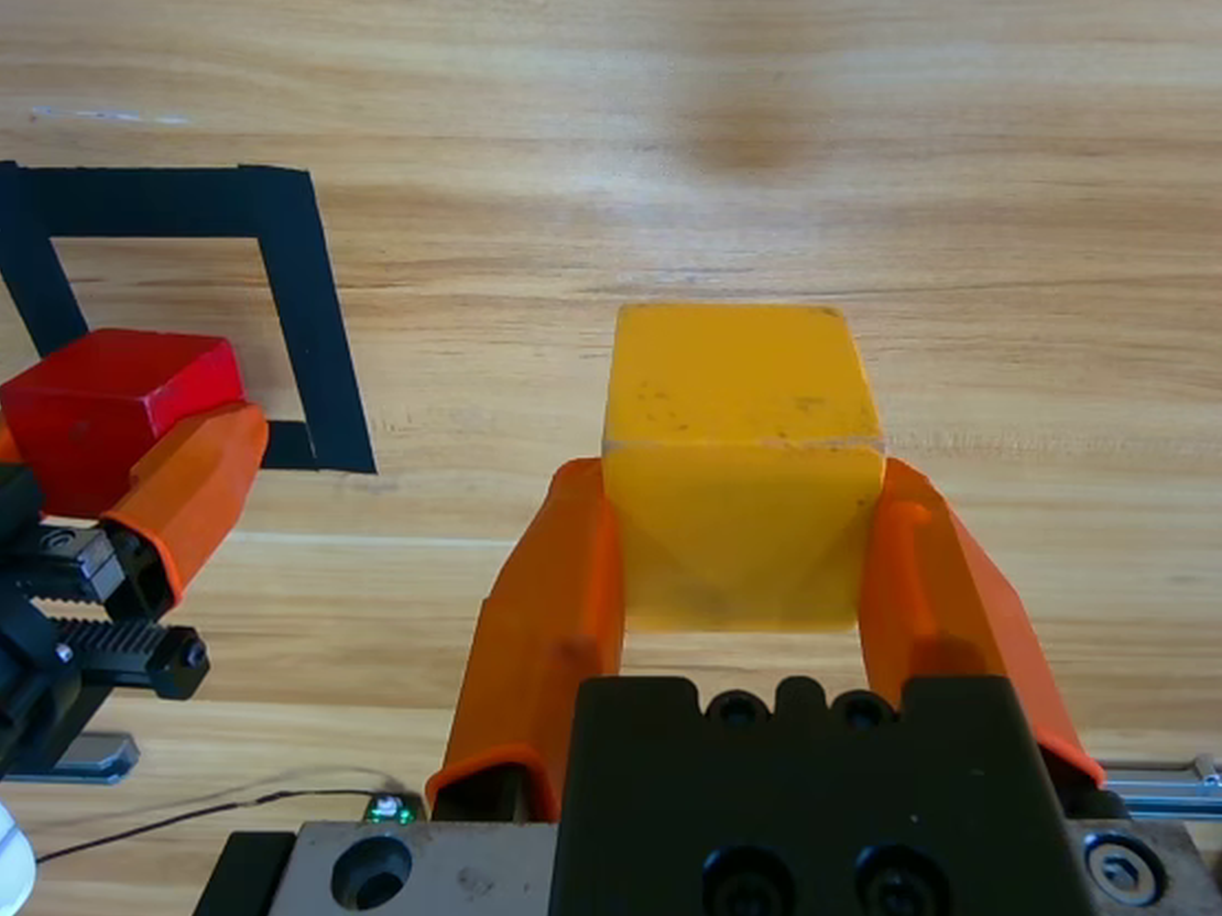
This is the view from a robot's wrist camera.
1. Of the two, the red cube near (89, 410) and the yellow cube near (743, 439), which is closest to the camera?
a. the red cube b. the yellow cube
b
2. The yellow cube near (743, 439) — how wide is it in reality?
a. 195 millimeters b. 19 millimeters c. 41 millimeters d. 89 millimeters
c
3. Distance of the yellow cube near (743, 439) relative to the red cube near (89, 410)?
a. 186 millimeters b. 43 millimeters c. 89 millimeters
a
